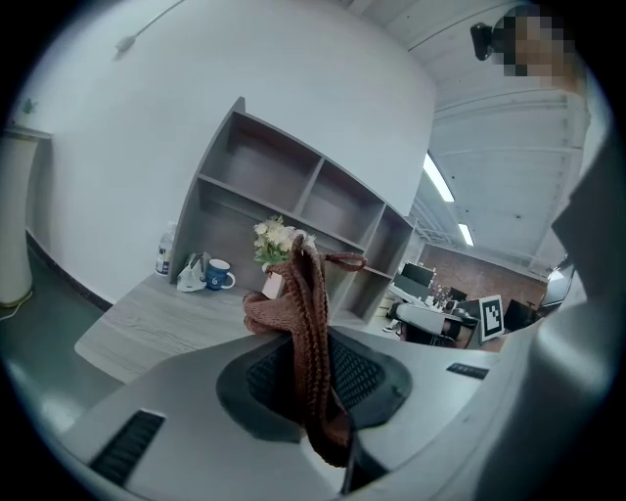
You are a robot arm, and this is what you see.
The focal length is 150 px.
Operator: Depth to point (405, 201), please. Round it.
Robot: 77 centimeters
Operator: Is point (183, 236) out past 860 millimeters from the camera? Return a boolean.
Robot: false
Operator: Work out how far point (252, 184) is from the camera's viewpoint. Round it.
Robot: 48 centimeters
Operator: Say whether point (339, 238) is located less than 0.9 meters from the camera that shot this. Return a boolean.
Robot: true
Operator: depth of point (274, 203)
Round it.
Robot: 52 centimeters
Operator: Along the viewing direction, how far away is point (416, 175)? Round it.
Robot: 76 centimeters
